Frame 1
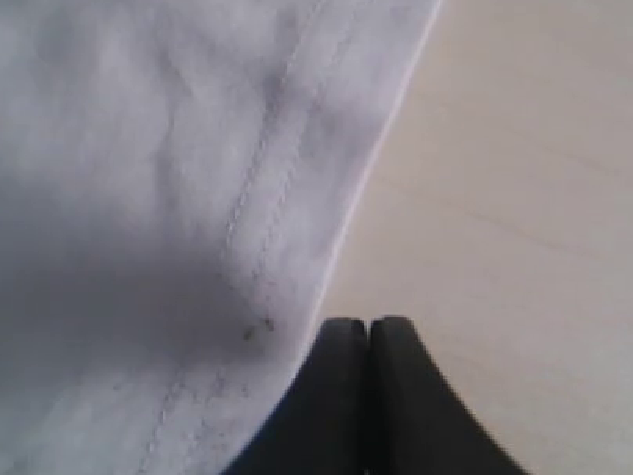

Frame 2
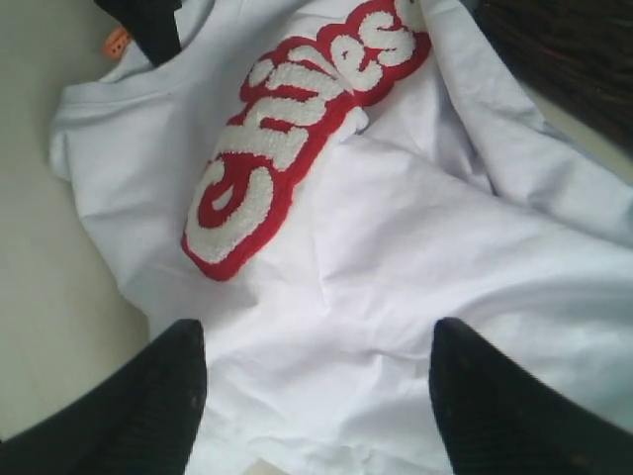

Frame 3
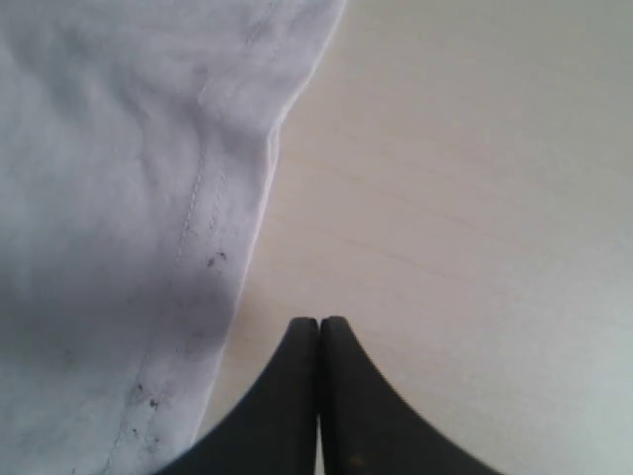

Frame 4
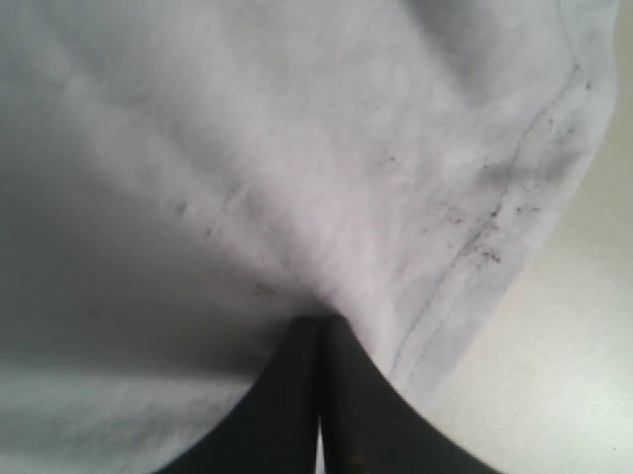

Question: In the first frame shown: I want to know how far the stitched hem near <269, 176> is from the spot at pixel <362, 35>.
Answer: 0.03 m.

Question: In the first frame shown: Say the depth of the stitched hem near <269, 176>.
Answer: 0.14 m.

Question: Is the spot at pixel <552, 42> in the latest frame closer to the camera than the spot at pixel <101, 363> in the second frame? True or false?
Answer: True.

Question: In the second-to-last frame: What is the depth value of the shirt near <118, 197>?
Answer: 0.13 m.

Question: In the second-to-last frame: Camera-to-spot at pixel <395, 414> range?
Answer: 0.08 m.

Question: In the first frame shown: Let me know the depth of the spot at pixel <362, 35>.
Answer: 0.14 m.

